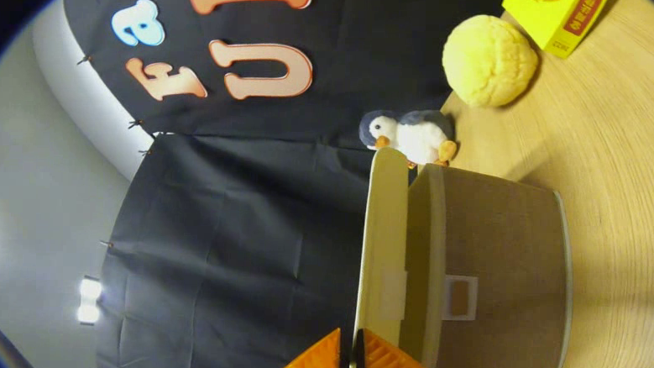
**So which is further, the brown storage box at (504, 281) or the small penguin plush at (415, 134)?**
The small penguin plush.

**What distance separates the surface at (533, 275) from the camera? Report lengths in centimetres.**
Around 17.3 centimetres.

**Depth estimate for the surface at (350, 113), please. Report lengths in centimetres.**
Around 96.5 centimetres.

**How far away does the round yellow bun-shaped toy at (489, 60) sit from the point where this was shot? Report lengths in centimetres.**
Around 31.0 centimetres.

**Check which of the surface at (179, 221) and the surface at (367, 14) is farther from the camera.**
The surface at (179, 221).

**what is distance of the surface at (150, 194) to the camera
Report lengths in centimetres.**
Around 117.3 centimetres.

